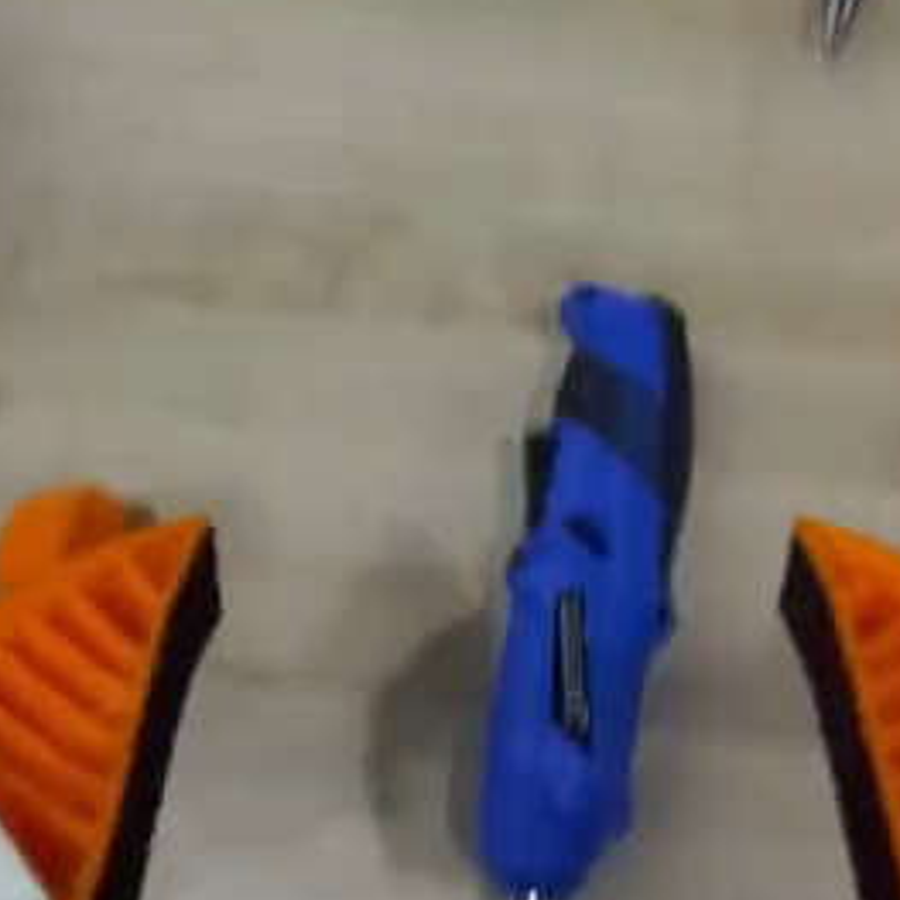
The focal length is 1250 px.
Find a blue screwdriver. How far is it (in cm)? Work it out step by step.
Position in the image: (614, 446)
Edge pixels: (513, 613), (665, 633)
Span in pixels = sqrt((665 - 513)^2 + (633 - 613)^2) = 153 px
Physical span ≈ 5.0 cm
Distance from the camera = focal length * physical span / span in pixels = 1250 * 5.0 / 153 = 40.8 cm
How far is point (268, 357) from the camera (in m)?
0.458
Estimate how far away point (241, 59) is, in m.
0.488
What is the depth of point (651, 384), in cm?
41.7
